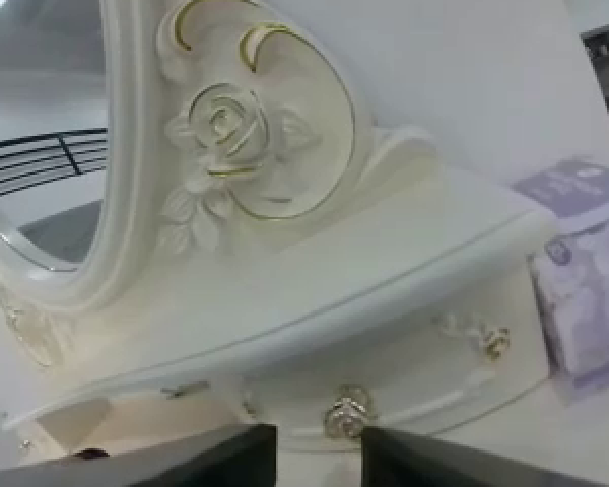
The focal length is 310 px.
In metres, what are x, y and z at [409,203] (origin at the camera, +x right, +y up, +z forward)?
(0.072, 0.028, 0.205)

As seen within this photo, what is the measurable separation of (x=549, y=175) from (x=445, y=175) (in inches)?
2.68

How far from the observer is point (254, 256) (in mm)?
257

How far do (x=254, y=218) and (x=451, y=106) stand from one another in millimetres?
169

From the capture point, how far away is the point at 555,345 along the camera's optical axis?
98 millimetres

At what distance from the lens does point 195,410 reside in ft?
0.933

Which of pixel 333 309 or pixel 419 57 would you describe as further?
pixel 419 57

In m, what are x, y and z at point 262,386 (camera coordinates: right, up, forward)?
(-0.022, -0.073, 0.145)

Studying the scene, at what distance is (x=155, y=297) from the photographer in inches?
12.03

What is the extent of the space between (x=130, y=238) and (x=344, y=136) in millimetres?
211

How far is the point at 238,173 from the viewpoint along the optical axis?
217 millimetres

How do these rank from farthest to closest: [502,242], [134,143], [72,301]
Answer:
[72,301], [134,143], [502,242]

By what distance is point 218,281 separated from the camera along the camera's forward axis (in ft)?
0.901

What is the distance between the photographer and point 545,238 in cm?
8.2

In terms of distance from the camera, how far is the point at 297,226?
0.771 ft

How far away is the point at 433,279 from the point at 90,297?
1.224 ft

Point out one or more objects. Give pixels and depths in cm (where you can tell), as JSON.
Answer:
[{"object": "drawer", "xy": [404, 380]}, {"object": "small handle", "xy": [492, 339], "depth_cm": 10.7}, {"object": "round knob", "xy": [350, 414]}]

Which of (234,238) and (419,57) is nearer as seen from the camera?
(419,57)
